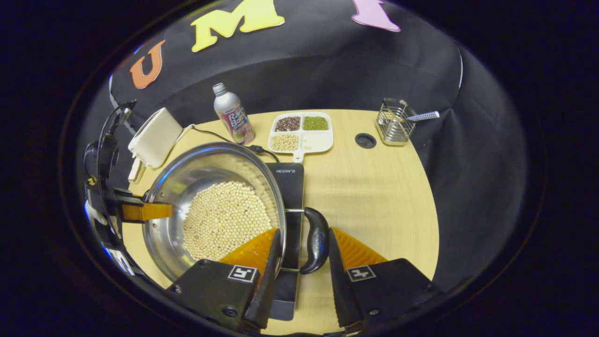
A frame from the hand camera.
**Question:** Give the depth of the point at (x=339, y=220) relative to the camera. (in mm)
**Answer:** 235 millimetres.

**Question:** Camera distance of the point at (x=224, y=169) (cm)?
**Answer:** 22.0 centimetres.

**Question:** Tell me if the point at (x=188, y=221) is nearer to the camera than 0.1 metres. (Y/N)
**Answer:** N.

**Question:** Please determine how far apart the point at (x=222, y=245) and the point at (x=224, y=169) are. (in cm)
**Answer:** 13.6 centimetres.

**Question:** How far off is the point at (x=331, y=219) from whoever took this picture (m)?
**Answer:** 0.239 metres.

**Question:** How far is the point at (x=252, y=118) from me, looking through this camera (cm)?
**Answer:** 42.7 centimetres.

